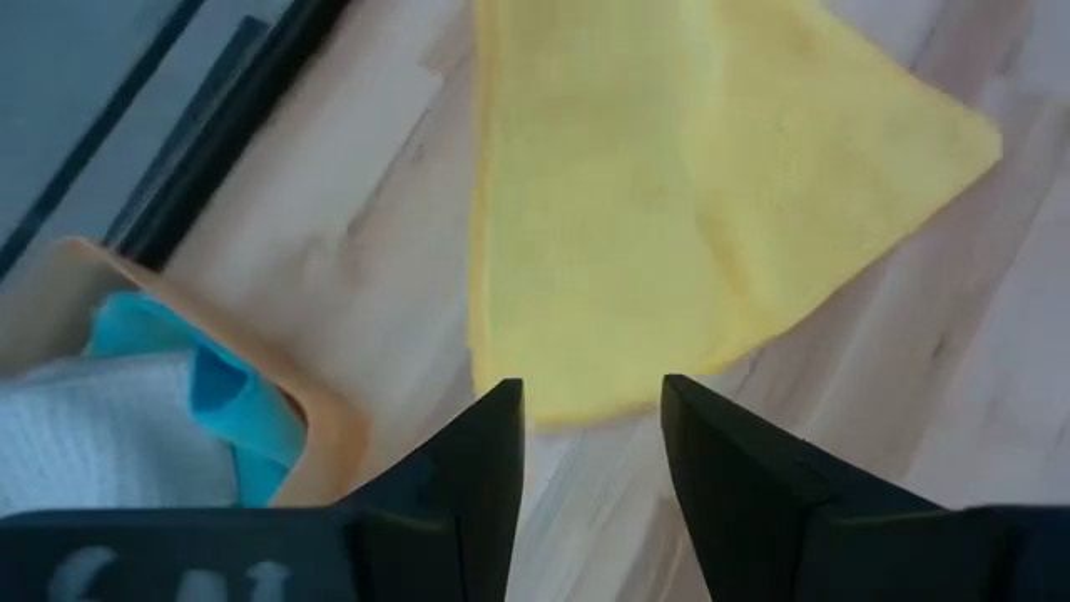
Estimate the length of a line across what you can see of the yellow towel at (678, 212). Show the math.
True size ≈ 23.0 cm
Opposite edges: (473, 212), (933, 212)
Apparent size = 933 − 473 = 460 px
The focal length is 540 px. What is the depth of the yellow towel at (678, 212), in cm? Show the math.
Depth = focal length × true size / apparent size = 540 × 23.0 / 460 = 27.0 cm
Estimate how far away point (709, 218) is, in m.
0.274
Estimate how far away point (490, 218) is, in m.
0.297
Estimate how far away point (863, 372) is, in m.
0.247
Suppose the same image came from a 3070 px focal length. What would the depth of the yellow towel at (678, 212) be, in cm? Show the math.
Depth = focal length × true size / apparent size = 3070 × 23.0 / 460 = 153.5 cm
